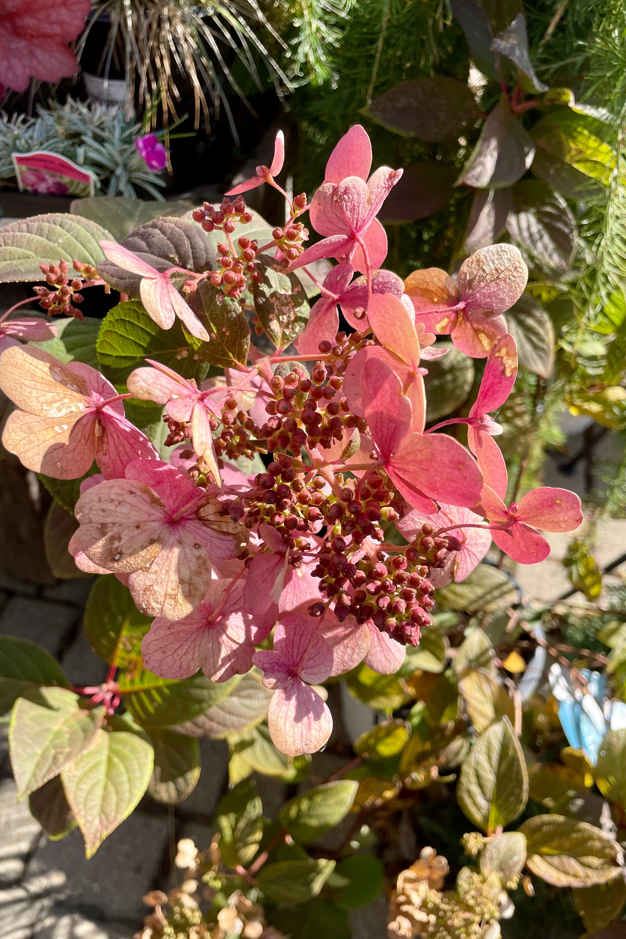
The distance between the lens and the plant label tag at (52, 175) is 0.560 m.
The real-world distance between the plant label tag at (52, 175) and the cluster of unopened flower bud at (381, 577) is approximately 0.434 m.
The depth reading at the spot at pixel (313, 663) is 0.258 m.
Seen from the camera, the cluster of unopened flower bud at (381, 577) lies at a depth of 0.253 m.
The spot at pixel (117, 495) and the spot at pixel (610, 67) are 0.340 m apart.
